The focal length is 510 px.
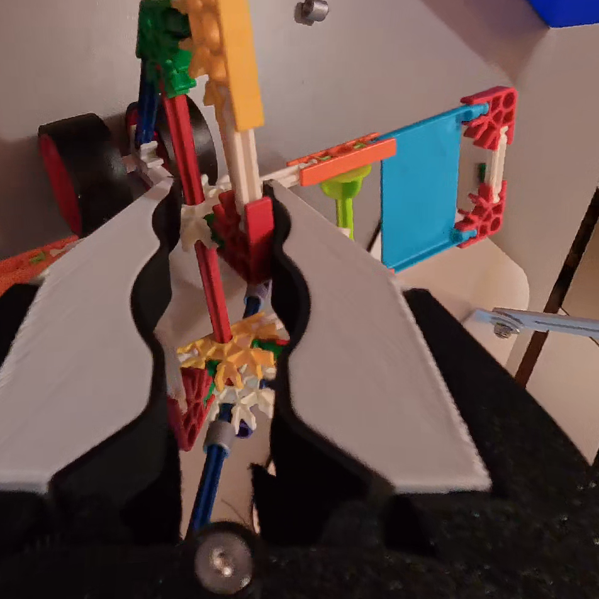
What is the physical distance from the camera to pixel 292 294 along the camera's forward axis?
0.103 metres

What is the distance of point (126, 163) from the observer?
16.6 centimetres

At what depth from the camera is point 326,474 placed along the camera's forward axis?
0.074 metres

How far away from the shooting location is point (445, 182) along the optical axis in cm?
19.7

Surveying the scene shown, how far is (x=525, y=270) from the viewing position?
0.403 m

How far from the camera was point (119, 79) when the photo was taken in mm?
190

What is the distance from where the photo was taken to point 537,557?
6.4 centimetres

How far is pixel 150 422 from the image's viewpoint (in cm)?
7.1

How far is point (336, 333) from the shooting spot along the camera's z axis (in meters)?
0.087
